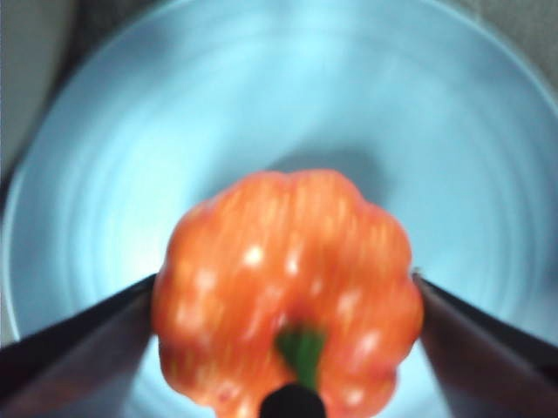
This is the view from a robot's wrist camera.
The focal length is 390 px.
up/down move to align with the plate @ column 398, row 95 (tool frame) = up: 0.058 meters
the plate @ column 398, row 95 approach depth from the jaw tips = 0.039 meters
the plate @ column 398, row 95 lateral position vs fingertips = right: 0.043 meters
